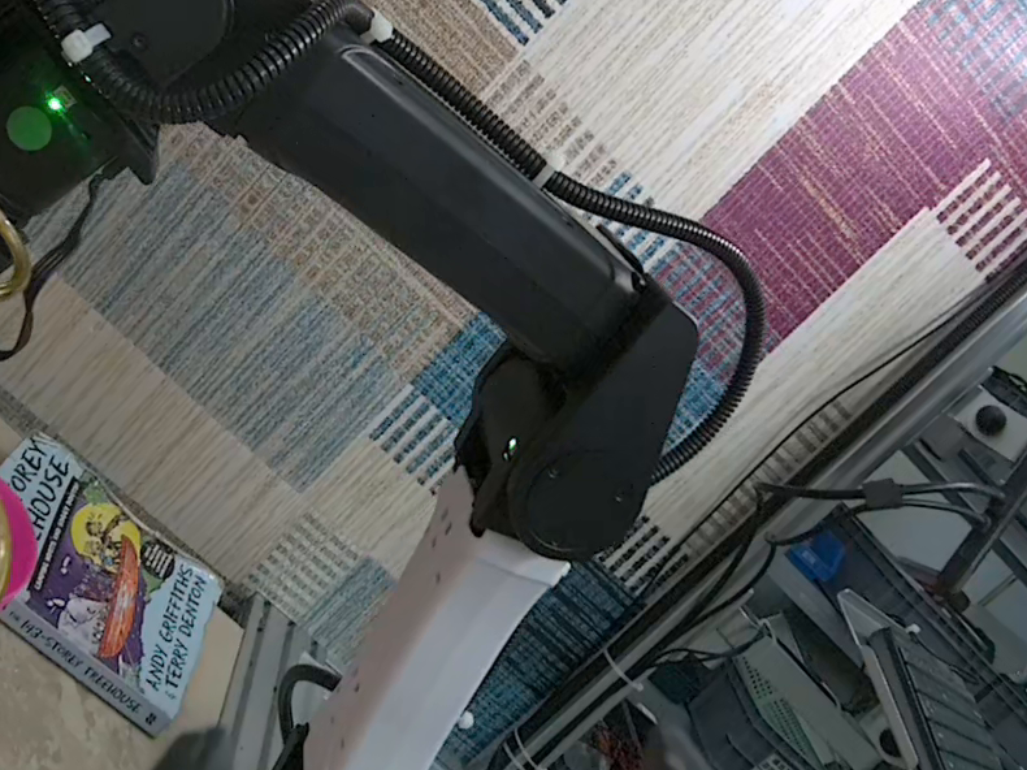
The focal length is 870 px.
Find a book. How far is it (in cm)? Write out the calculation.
Position in the image: (118, 602)
Endpoints: (39, 649), (146, 524)
Apparent span = sqrt((146 - 39)^2 + (649 - 524)^2) = 165 px
Physical span: about 12.7 cm
Distance from the camera = focal length * physical span / apparent span = 870 * 12.7 / 165 = 67.0 cm
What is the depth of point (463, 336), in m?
0.76
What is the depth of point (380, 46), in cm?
34.3
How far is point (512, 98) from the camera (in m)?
0.71
